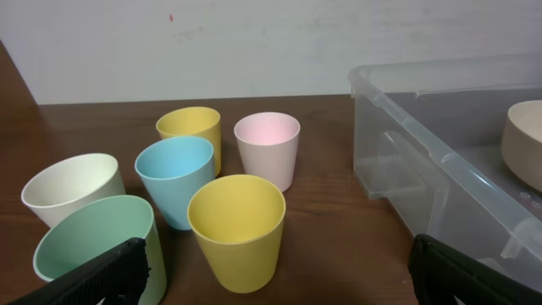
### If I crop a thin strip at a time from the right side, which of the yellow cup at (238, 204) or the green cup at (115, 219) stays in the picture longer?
The green cup.

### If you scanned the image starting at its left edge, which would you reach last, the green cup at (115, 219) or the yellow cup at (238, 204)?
The yellow cup.

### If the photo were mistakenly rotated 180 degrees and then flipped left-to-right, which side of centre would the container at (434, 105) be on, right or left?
Right.

